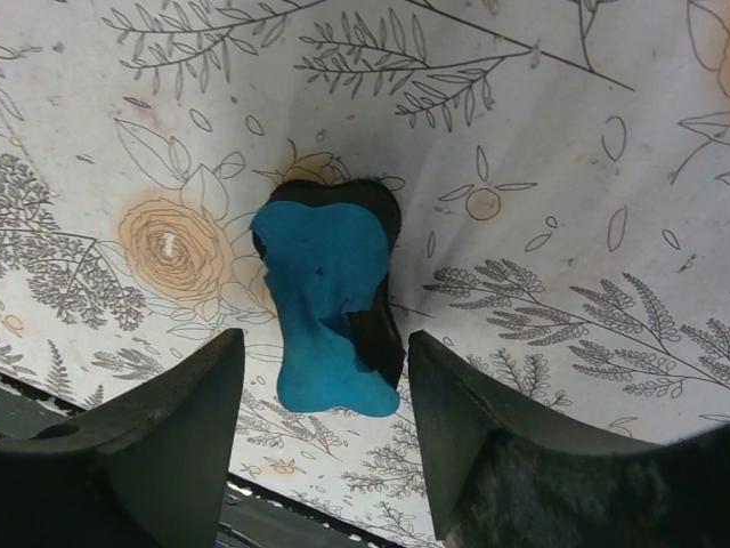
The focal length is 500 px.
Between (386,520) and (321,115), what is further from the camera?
(386,520)

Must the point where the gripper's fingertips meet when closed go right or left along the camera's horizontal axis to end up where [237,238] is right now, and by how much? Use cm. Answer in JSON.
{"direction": "left", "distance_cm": 2.8}

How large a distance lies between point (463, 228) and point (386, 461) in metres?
0.110

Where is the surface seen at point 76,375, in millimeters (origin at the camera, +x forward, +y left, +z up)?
(204, 125, -44)

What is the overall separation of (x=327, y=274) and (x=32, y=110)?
0.102m

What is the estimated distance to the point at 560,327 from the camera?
0.507 ft

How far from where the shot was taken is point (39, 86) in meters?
0.135

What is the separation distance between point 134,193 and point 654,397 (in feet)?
0.584

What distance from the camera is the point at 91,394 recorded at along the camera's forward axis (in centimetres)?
20.9

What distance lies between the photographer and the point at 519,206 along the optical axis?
136mm

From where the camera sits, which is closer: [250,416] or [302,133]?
[302,133]

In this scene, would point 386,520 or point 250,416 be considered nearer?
point 250,416

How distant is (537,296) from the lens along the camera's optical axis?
0.492 feet

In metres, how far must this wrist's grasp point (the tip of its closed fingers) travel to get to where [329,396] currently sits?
0.019

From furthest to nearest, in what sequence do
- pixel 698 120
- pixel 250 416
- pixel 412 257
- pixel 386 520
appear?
pixel 386 520, pixel 250 416, pixel 412 257, pixel 698 120

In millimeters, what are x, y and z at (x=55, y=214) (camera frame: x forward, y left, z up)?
(159, 105, 20)

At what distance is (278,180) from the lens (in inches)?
5.56

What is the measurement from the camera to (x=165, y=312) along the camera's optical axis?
0.577 feet

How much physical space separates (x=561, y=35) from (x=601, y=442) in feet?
0.288

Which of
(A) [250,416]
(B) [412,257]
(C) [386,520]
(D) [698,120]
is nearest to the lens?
(D) [698,120]

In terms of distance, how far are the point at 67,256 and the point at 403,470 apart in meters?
0.154

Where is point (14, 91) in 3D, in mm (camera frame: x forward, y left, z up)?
(137, 103, 53)

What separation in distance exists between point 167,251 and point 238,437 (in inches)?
3.66

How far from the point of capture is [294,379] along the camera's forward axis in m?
0.149

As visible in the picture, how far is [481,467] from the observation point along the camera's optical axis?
78 millimetres

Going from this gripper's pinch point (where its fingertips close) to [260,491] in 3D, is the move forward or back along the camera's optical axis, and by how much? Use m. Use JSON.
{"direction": "forward", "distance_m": 0.081}

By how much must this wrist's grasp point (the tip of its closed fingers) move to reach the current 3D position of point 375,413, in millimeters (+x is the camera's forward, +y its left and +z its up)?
(4, -16, -24)
